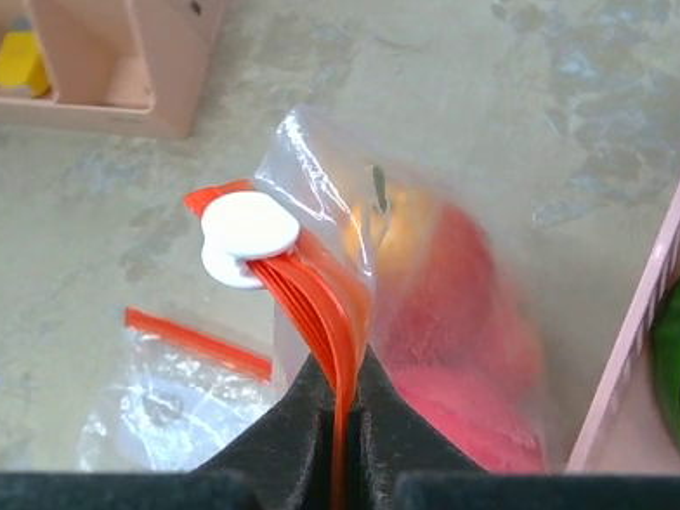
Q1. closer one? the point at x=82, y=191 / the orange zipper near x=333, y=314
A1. The orange zipper near x=333, y=314, by the look of it.

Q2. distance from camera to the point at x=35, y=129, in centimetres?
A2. Its depth is about 52.6cm.

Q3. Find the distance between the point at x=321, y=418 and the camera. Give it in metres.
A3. The camera is 0.098m from the point at x=321, y=418.

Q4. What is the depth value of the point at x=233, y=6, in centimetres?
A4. 49.0cm, roughly.

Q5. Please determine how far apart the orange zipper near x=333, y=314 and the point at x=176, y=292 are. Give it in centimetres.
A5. 34.6cm

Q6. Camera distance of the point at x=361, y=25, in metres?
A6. Roughly 0.447m from the viewpoint.

